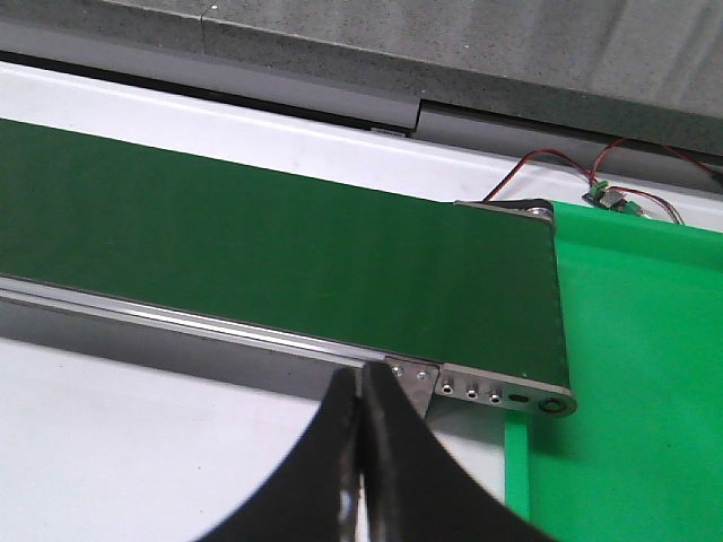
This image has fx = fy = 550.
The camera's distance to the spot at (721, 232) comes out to 53cm.
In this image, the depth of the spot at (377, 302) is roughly 35cm.
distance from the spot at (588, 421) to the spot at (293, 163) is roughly 35cm
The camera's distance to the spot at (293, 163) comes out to 56cm.
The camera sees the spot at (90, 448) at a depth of 34cm.
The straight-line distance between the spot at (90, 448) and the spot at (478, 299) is 26cm.
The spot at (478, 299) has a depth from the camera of 36cm.
